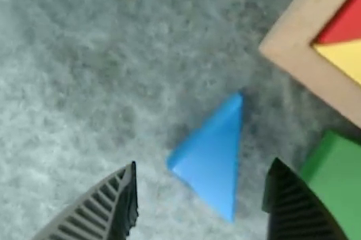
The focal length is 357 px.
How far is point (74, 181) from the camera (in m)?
0.138
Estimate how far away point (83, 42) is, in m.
0.117
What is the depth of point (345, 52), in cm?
10.6
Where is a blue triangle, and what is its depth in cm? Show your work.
Location: (214, 153)
Edges: (172, 151), (238, 156)
Apparent size = sqrt((238 - 172)**2 + (156 - 151)**2) = 66 px
Physical size ~ 2.4 cm
Distance = focal length * physical size / apparent size = 357 * 2.4 / 66 = 13.0 cm
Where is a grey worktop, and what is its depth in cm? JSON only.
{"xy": [17, 41], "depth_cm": 11.8}
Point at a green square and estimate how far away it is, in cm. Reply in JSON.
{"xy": [354, 188], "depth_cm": 12.4}
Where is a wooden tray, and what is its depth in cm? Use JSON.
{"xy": [304, 57], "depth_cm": 10.8}
